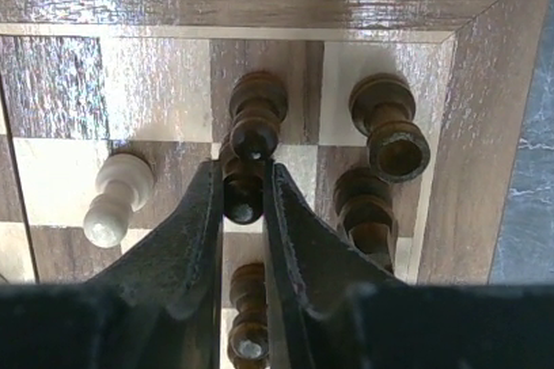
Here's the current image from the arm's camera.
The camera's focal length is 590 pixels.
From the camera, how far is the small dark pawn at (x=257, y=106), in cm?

~15.1cm

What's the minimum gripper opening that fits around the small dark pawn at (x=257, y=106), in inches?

~0.5in

